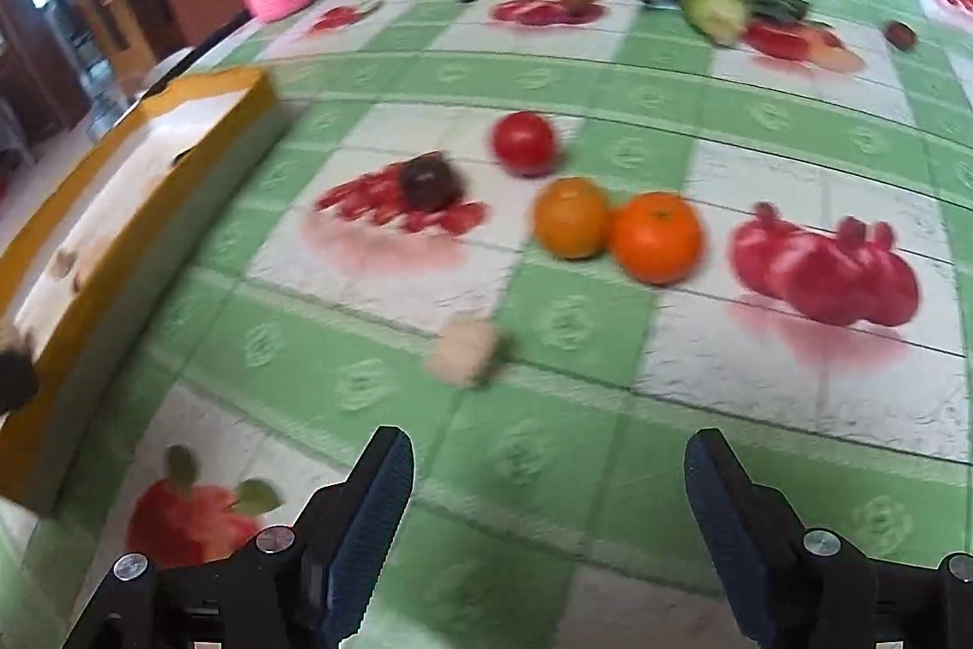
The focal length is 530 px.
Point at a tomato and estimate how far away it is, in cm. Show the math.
Position in the image: (524, 143)
Endpoints: (495, 161), (555, 130)
Size in the image = √((555 − 495)² + (161 − 130)²) = 68 px
True size ≈ 3.0 cm
Depth = focal length × true size ÷ size in the image = 530 × 3.0 ÷ 68 = 23.4 cm
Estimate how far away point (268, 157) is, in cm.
28.6
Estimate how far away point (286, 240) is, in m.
0.240
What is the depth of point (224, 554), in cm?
15.2
